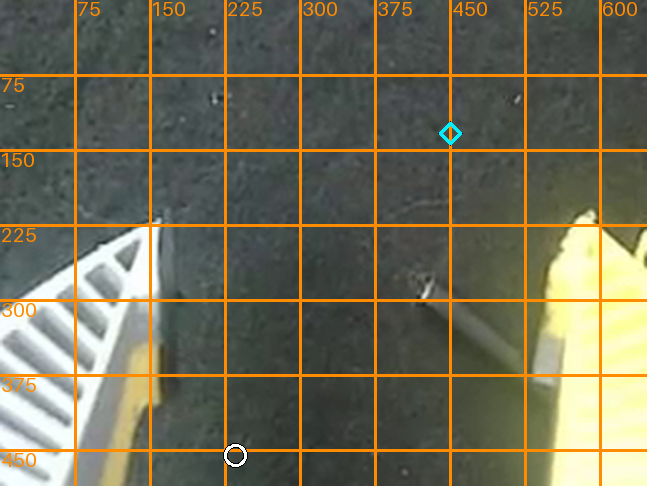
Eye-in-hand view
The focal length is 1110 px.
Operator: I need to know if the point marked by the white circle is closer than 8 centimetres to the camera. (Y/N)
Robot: N
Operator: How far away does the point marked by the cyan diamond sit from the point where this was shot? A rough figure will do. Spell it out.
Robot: nineteen centimetres
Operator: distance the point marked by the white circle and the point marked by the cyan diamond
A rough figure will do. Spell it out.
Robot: six centimetres
